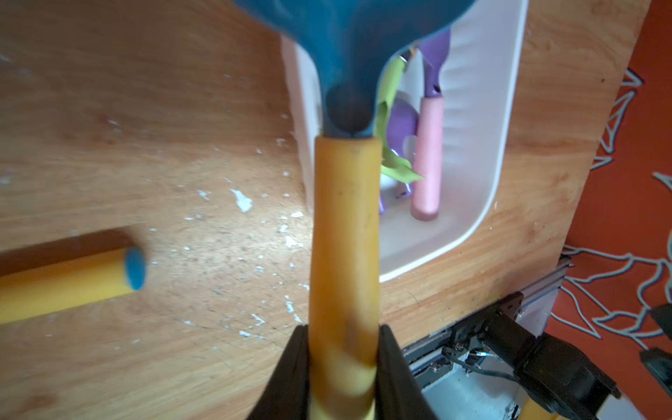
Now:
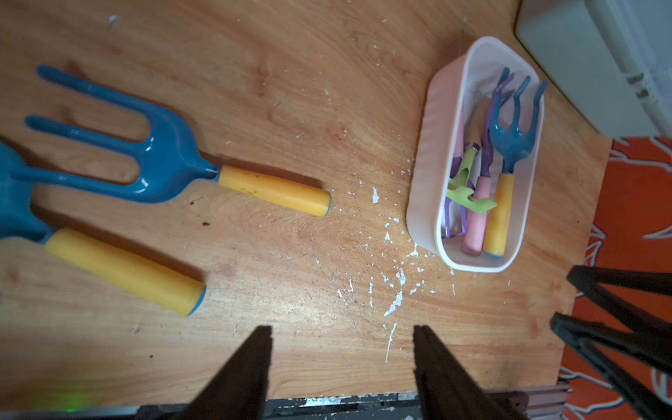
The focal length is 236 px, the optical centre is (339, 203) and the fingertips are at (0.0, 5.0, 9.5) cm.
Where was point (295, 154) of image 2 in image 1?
[26, 213]
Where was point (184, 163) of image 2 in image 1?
out of view
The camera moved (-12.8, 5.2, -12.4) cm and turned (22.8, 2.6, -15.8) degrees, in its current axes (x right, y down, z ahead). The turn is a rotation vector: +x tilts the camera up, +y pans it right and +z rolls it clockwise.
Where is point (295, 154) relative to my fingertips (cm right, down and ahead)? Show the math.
In image 1: (26, 213)
Lens distortion: small
With the camera's turn undone = (26, 213) rotated by (-22.8, -2.6, 15.8) degrees = (-17, 216)
Disparity in x = -17 - 295 = -312 px
Pixels from centre = -17 - 339 = -356 px
Depth = (focal length * move right - pixels from centre * move ahead) / disparity = (236 * (-12.8) - (-356) * (-12.4)) / (-312) = (-3020.8 - 4414.4) / (-312) = -7435.2 / (-312) = 23.8 cm
Right of the camera ≈ -4.5 cm
Down from the camera ≈ -4.6 cm
Offset = (right, down, depth) - fingertips = (-4.5, -4.6, 23.8) - (0.0, 5.0, 9.5) = (-4.5, -9.6, 14.3) cm
Between the fingers? no
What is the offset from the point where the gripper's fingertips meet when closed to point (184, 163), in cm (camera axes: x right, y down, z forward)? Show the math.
In image 1: out of view, so can't triangulate
Depth ≈ 19.0 cm
Right of the camera ≈ -12.5 cm
Down from the camera ≈ -3.0 cm
Offset = (right, down, depth) - fingertips = (-12.5, -3.0, 19.0) - (0.0, 5.0, 9.5) = (-12.5, -8.0, 9.5) cm
Between the fingers? no
